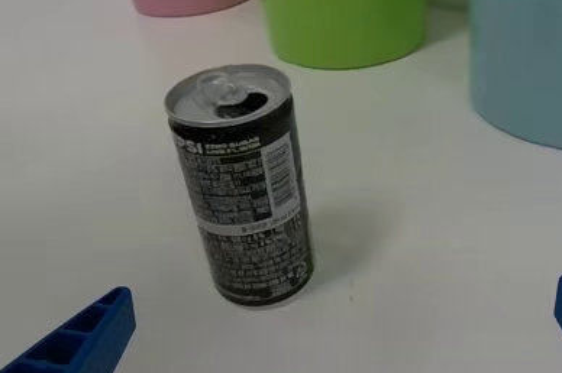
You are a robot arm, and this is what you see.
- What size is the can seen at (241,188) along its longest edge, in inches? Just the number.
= 4.4
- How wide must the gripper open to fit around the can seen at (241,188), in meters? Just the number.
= 0.048
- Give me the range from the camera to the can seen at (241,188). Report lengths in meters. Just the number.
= 0.231
